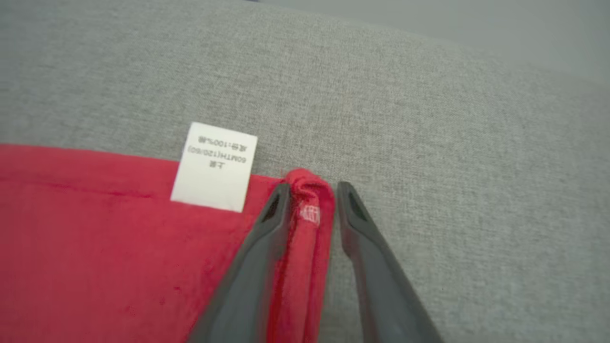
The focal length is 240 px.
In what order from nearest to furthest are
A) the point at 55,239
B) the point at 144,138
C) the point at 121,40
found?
the point at 55,239, the point at 144,138, the point at 121,40

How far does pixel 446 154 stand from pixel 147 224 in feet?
0.448

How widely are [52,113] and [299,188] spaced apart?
11.8 cm

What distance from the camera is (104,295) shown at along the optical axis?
74mm

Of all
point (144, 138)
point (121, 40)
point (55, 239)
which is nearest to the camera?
point (55, 239)

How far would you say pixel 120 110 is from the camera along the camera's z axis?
0.106 m

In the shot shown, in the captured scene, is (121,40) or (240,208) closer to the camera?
(240,208)

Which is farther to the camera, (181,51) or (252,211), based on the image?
(181,51)

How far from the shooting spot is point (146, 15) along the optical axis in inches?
5.59

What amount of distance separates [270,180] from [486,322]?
0.102 meters

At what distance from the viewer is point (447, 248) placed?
99 mm

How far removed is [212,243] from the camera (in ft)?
0.278

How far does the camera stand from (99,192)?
0.087m

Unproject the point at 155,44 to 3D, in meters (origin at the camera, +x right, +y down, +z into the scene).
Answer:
(-0.085, -0.072, 0.130)

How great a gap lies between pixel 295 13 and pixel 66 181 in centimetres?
16.3

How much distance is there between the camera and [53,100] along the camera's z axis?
104 mm

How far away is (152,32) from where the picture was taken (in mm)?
135

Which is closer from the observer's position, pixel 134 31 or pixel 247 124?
pixel 247 124

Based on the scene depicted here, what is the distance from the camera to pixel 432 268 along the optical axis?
0.095m

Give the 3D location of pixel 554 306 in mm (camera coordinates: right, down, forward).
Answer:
(107, 58, 96)

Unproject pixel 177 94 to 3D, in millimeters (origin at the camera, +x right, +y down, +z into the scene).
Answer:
(-63, -38, 114)

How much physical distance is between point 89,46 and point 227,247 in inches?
5.40
